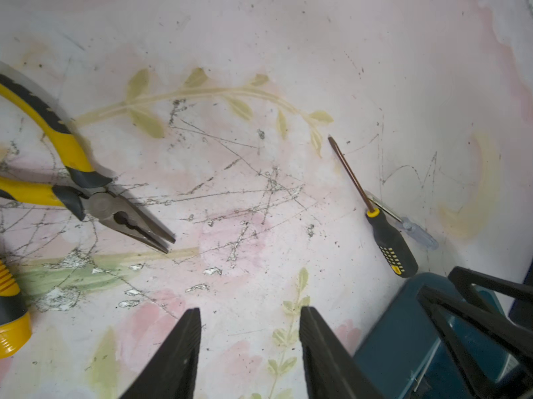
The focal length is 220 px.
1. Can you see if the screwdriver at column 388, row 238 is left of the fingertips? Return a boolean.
False
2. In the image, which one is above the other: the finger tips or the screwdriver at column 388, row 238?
In the image, the screwdriver at column 388, row 238 is above the finger tips.
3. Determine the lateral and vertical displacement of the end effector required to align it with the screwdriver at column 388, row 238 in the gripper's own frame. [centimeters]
Move the gripper 15.9 cm right and 7.1 cm down.
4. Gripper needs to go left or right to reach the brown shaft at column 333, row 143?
Easy: right.
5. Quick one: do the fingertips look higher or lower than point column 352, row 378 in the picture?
The fingertips are higher in the picture.
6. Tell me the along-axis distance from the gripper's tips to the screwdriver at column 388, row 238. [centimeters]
14.8 cm from the fingertips.
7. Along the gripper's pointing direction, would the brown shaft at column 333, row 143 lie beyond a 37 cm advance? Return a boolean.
False
